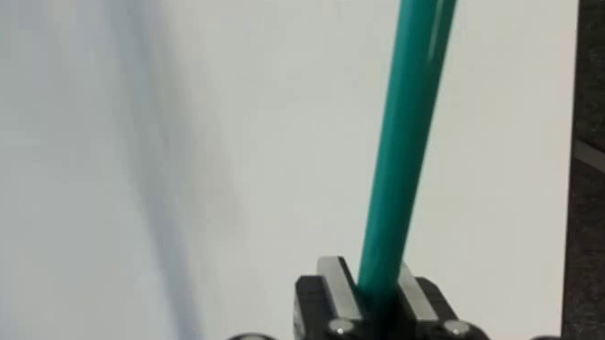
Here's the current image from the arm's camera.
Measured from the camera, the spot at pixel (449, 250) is 233 millimetres away.
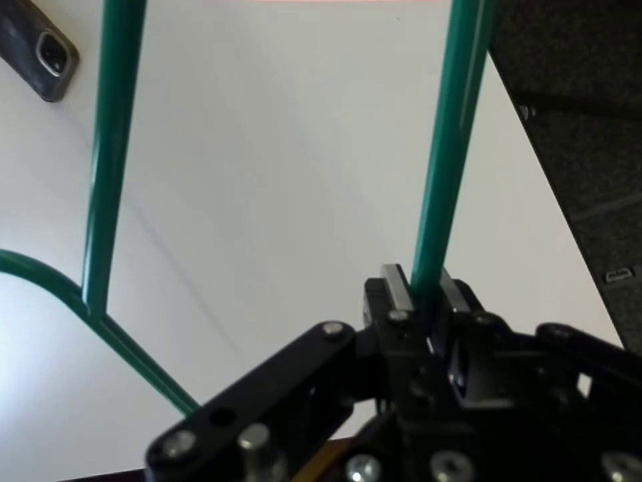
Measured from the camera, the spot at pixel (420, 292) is 153 millimetres away.
